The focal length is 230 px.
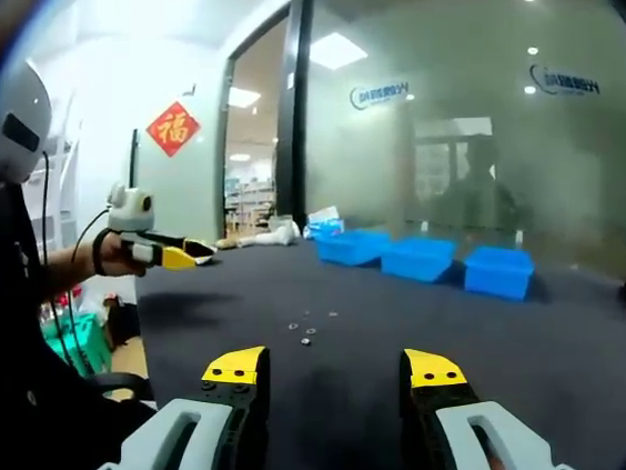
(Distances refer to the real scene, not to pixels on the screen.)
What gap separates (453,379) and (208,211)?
1.85m

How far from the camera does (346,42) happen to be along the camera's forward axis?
2.437 feet

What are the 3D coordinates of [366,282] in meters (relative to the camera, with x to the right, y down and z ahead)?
(0.093, 0.083, 0.394)

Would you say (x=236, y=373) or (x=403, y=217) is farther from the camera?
(x=403, y=217)

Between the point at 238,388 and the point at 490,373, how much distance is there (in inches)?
7.74

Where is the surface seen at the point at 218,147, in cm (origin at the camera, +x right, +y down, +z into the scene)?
(-75.5, -68.4, 165.1)

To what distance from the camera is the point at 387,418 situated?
0.12 m

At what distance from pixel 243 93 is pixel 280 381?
6.021 feet

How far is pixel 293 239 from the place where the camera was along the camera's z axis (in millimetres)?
780

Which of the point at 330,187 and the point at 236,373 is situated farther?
the point at 330,187

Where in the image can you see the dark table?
(592, 345)

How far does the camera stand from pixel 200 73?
1.42m

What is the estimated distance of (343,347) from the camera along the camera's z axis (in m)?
0.21

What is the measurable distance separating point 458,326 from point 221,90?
2094mm

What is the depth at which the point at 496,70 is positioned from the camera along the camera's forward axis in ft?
1.26

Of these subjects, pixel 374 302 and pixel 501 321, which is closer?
pixel 501 321

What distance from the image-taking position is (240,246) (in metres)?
0.72

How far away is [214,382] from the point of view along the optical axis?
0.07 m
